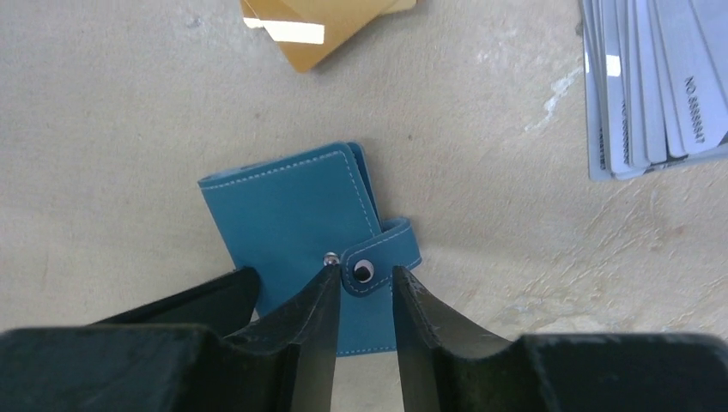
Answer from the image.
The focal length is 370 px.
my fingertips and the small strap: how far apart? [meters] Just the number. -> 0.020
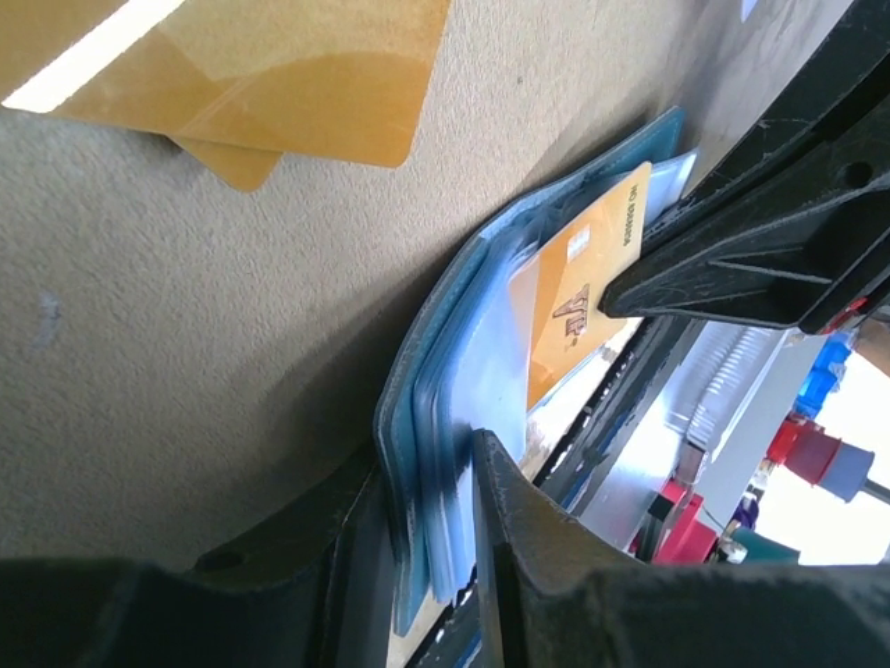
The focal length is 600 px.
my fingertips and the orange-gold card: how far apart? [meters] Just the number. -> 0.070
